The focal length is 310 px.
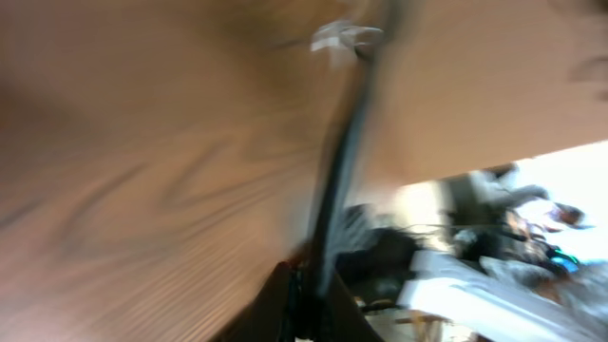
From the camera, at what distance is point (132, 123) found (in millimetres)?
314

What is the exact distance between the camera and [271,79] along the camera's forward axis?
0.50 meters

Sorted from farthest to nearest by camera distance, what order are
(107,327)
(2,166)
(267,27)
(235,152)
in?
(267,27)
(235,152)
(107,327)
(2,166)

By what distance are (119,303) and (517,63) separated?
2.737 ft

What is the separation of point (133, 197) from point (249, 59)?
0.891 ft

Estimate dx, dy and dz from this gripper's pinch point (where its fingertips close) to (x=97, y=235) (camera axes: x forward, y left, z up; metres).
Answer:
(0.174, 0.183, -0.022)

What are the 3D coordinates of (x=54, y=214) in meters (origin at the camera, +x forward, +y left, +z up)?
(0.249, 0.206, -0.035)

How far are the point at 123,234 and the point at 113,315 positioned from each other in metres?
0.07

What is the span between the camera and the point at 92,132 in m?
0.28

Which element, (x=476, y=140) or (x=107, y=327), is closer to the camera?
(x=107, y=327)

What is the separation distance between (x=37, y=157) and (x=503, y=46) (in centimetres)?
82.9

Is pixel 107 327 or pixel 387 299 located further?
pixel 387 299

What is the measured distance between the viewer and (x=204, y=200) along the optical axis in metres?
0.36

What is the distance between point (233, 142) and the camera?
16.12 inches

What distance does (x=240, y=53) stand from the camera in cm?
45.7

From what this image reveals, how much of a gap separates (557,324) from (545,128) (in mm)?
562

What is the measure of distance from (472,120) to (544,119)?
5.79 inches

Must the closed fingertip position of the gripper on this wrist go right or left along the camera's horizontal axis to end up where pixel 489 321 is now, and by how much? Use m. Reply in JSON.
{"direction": "right", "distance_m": 0.188}

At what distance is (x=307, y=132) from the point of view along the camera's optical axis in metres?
0.54

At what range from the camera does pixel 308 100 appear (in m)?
0.56

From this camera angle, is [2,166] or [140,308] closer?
[2,166]

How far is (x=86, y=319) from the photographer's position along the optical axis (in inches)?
9.88

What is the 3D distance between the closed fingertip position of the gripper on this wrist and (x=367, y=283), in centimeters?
27.1

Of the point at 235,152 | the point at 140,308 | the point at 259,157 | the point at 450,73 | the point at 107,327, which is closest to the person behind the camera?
the point at 107,327

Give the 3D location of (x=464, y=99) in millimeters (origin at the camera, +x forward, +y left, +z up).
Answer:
(765, -393, 181)

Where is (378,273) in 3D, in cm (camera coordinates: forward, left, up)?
(33.9, -8.0, -11.2)

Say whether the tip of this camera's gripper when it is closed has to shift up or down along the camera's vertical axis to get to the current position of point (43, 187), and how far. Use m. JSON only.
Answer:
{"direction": "up", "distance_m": 0.021}
